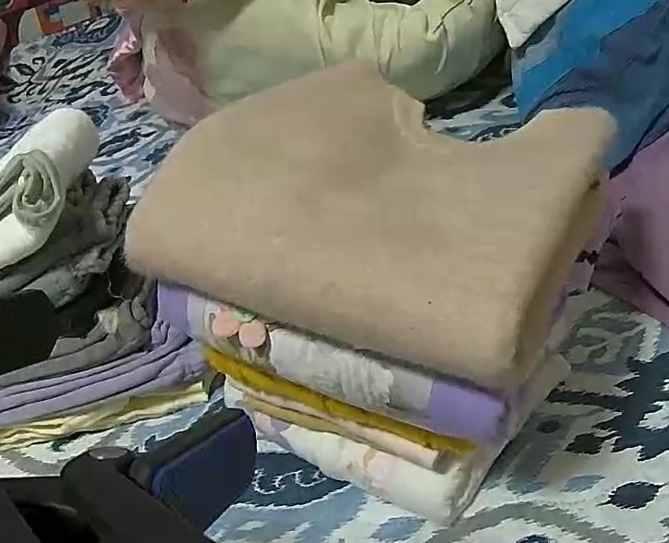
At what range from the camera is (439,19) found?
752 mm

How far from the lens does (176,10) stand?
2.602 ft

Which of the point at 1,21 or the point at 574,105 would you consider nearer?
the point at 574,105

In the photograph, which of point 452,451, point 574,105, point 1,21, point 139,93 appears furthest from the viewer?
point 1,21

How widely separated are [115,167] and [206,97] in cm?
19.7

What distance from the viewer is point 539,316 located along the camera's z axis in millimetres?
284

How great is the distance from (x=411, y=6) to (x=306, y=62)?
139mm

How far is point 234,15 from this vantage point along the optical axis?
2.491 ft

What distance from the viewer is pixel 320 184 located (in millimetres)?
351

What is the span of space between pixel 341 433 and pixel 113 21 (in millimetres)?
1493

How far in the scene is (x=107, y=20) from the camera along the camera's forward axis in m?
1.619

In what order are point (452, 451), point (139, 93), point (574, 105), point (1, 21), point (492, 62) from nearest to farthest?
1. point (452, 451)
2. point (574, 105)
3. point (492, 62)
4. point (139, 93)
5. point (1, 21)

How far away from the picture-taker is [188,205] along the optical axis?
36.0cm

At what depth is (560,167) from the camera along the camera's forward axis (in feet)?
1.117

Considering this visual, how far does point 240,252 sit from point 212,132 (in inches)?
4.17

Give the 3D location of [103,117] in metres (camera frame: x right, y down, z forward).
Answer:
(-0.433, -0.272, 1.196)

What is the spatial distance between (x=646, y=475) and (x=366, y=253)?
0.250m

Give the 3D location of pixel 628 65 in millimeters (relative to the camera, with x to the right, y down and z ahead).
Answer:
(276, -201, 597)

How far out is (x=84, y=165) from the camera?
20.96 inches

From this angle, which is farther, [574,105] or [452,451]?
[574,105]

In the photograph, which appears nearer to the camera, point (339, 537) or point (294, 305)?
point (294, 305)

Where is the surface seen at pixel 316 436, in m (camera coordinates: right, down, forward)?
(-0.014, 0.108, 0.449)

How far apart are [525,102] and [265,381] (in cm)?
48.5
